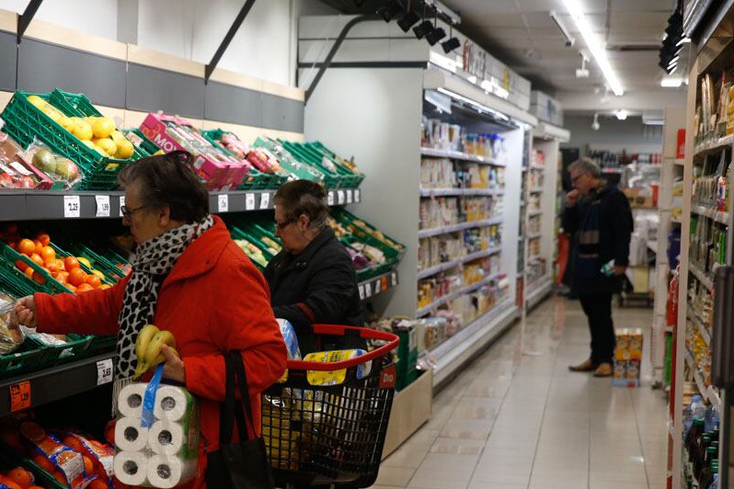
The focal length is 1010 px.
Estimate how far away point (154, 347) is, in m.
2.414
